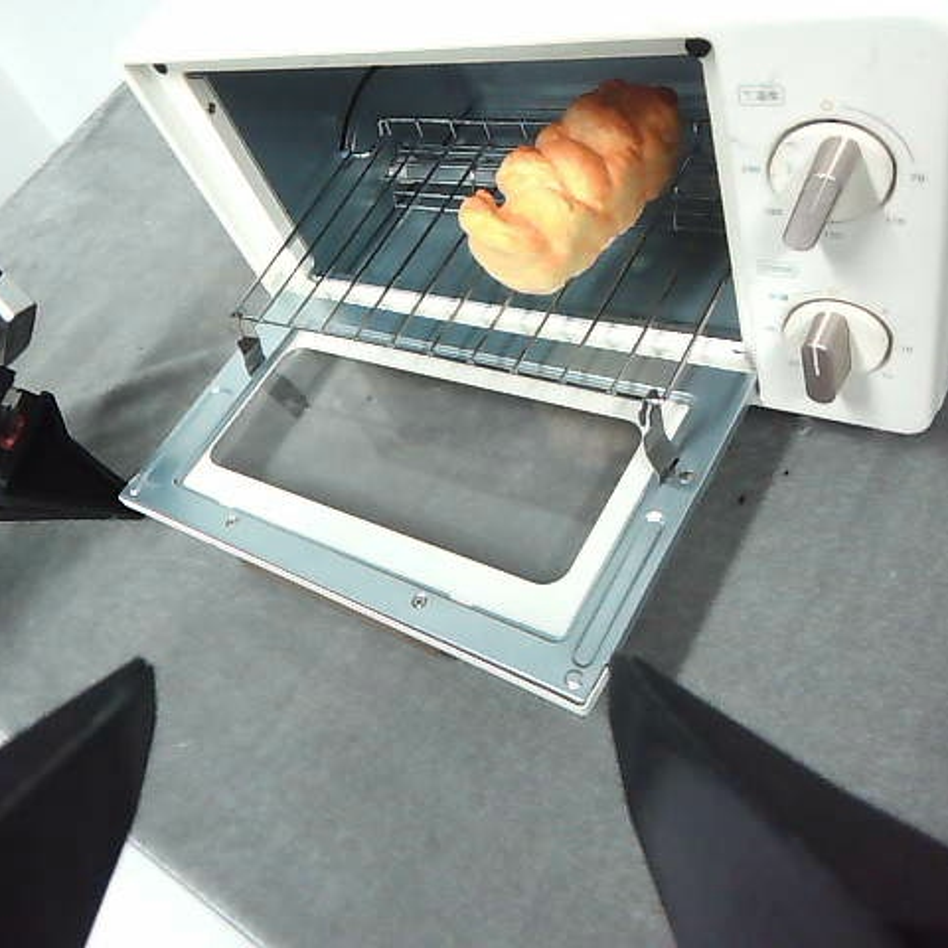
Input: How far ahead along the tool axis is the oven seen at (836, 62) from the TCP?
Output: 6.4 in
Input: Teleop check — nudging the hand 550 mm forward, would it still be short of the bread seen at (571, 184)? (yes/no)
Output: no
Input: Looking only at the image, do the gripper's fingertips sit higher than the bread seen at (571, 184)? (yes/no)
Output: no
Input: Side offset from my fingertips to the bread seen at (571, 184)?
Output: right 3.2 in
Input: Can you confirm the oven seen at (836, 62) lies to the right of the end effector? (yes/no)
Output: yes
